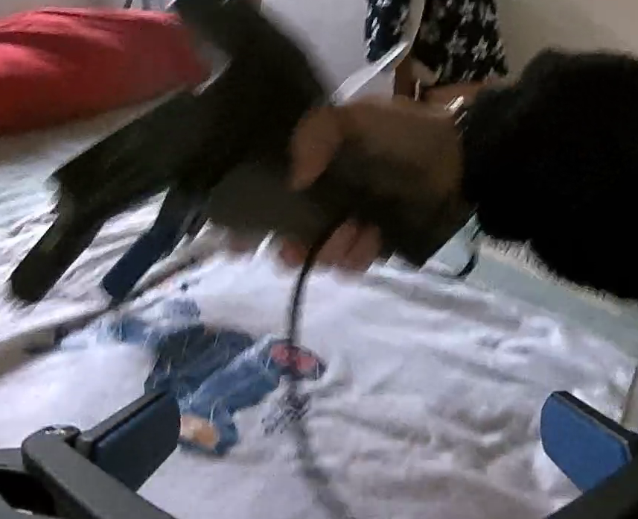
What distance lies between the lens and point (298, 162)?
237 millimetres

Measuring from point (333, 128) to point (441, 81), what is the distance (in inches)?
46.81

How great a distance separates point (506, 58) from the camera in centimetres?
144.5

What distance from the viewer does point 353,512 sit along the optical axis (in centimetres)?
22.1

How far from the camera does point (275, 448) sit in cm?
24.9

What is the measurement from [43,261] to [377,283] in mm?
250

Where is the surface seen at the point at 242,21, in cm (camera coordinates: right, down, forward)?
(-3.4, -10.0, 21.9)

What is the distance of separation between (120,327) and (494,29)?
1.306 meters

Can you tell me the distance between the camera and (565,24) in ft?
4.346

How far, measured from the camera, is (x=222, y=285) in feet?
1.214

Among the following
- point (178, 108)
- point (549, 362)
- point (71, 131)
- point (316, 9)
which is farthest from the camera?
point (316, 9)

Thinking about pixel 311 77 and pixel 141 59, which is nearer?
pixel 311 77

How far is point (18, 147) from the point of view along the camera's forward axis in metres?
0.612

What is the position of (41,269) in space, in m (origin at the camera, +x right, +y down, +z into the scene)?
(-0.117, 0.004, 0.212)

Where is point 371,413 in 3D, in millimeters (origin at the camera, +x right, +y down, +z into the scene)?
(26, 80, 279)

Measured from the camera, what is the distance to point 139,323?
0.319 m

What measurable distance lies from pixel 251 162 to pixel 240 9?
67 mm

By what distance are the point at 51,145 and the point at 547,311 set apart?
590mm

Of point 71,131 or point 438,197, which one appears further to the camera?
point 71,131

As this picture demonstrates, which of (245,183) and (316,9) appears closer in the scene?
(245,183)

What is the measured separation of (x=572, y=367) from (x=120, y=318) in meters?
0.292

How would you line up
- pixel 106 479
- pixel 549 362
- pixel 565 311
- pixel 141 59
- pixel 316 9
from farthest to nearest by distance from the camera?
pixel 316 9 → pixel 141 59 → pixel 565 311 → pixel 549 362 → pixel 106 479

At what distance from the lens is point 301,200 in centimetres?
24.5
